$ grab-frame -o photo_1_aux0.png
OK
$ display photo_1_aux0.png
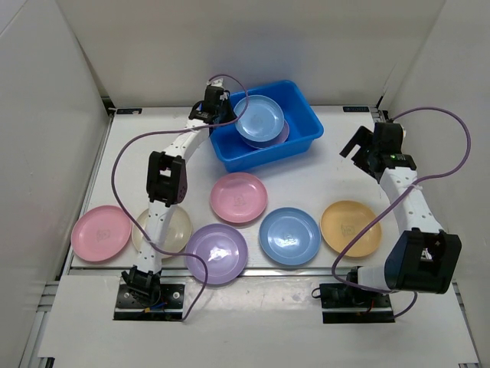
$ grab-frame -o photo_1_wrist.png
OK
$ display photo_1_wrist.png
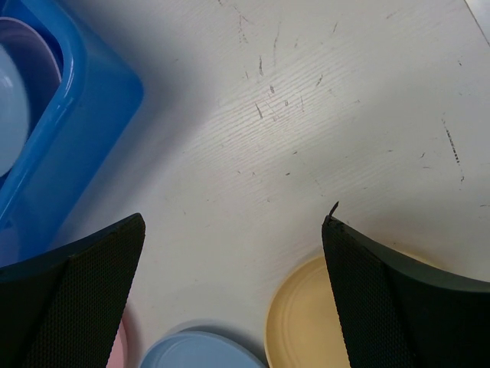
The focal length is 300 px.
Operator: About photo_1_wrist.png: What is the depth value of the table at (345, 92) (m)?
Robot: The depth is 0.272 m.
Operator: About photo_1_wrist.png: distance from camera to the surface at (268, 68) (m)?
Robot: Somewhere near 0.292 m.
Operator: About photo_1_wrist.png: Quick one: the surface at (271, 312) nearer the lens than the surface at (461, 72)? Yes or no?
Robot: no
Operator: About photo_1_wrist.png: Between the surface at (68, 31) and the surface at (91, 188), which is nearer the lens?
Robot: Should be the surface at (68, 31).
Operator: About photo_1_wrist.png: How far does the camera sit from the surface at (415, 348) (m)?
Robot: About 0.070 m.
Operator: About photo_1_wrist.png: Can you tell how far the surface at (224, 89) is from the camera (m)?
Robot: About 0.309 m from the camera.
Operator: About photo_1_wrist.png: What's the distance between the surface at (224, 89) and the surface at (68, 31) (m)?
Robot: I get 0.143 m.
